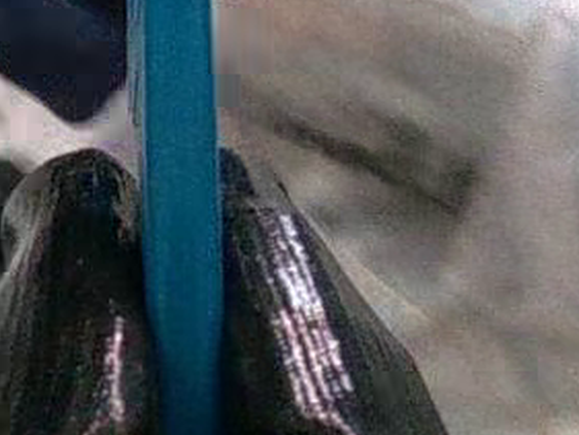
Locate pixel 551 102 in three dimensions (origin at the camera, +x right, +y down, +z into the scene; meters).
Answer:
(0.204, -0.093, 0.704)

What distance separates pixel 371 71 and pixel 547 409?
0.296 metres

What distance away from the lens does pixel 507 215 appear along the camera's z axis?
69.9cm

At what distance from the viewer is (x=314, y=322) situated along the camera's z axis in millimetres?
64

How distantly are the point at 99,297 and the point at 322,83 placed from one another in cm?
65.4

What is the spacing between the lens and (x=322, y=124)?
0.703 m

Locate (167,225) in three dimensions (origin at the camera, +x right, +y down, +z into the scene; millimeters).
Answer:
(-10, 1, 67)

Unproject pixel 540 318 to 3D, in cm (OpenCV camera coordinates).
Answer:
(18.9, 7.7, 69.3)

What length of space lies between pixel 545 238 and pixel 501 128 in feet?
0.302

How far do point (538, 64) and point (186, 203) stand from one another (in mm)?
682

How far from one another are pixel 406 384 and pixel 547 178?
664mm

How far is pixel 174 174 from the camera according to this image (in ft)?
0.222

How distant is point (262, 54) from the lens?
70.8 centimetres

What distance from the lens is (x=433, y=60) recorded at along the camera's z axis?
2.317 feet

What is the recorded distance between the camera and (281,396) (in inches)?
2.39

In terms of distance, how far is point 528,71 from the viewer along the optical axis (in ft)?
2.314

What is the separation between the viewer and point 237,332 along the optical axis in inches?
2.57

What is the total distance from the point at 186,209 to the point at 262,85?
648mm
